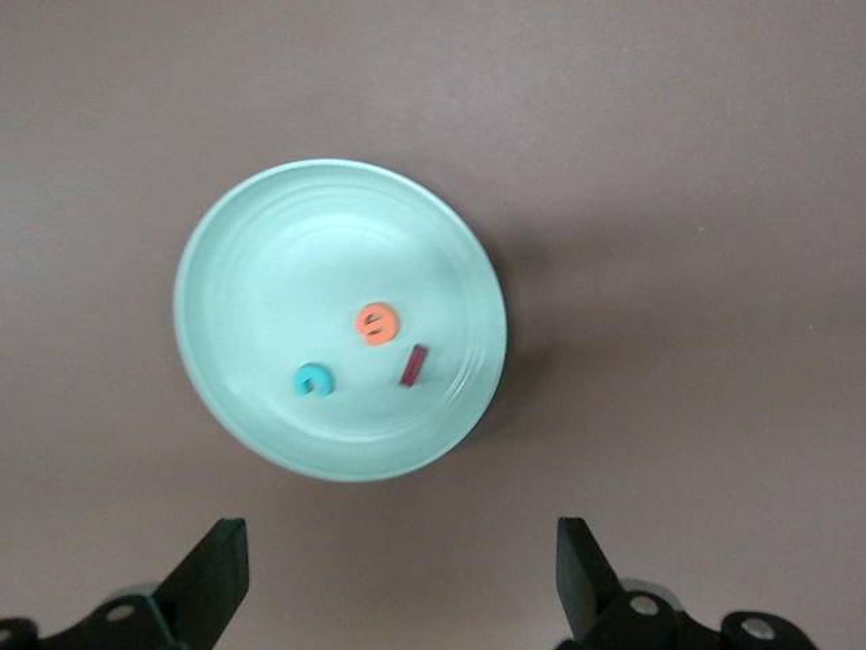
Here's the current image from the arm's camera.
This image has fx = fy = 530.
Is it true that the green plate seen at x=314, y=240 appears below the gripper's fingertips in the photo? No.
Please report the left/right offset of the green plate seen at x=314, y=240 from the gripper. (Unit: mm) 63 millimeters to the left.
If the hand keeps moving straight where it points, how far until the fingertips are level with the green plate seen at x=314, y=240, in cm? ~15.8 centimeters.
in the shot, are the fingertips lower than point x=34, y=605 No.
